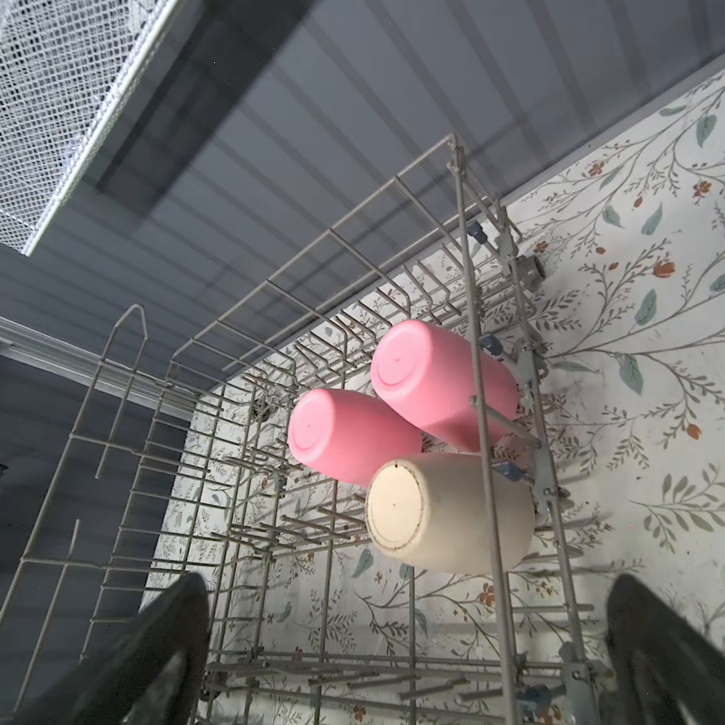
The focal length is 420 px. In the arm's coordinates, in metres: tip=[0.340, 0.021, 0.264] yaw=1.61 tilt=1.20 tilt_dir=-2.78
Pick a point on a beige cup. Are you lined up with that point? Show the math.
Beige cup: at (427, 508)
Going straight down, the gripper lands at: (664, 641)
Error right in the picture ≈ -0.069 m
Error up in the picture ≈ 0.056 m
Picture right, in the arm's axes = (cos(yaw), sin(yaw)) = (cos(1.61), sin(1.61)) = (-0.039, 0.999)
Picture up, in the arm's axes = (-sin(yaw), cos(yaw)) = (-0.999, -0.039)
Move = error right × picture right + error up × picture up = -0.069 × (-0.039, 0.999) + 0.056 × (-0.999, -0.039) = (-0.053, -0.071) m
Goal = tip + move = (0.340, 0.021) + (-0.053, -0.071) = (0.287, -0.050) m
Distance to move = √((-0.053)² + (-0.071)²) = 0.089 m
Lined up (within 0.02 m)? 0.089 ≥ 0.02, so no
